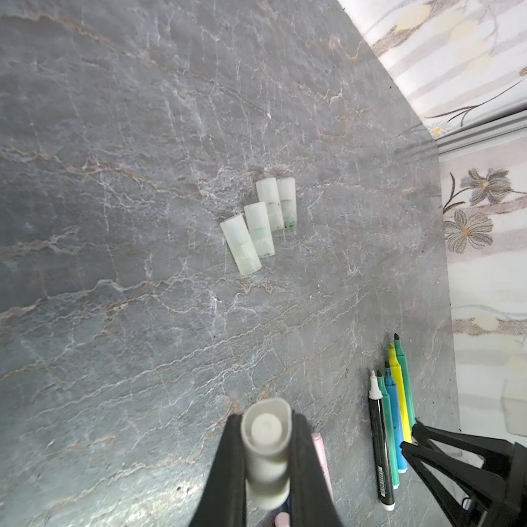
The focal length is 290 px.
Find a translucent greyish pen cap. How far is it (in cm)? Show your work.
Location: (257, 209)
Opposite edges: (254, 203), (264, 256)
Span in the image = sqrt((264 - 254)**2 + (256 - 203)**2) = 54 px
Actual span ~ 3.5 cm
Depth = focal length * actual span / span in the image = 290 * 3.5 / 54 = 18.8 cm
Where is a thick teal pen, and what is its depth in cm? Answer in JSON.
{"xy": [400, 354], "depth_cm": 37.9}
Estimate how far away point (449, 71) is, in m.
0.543
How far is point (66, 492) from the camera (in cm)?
12.1
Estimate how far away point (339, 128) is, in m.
0.329
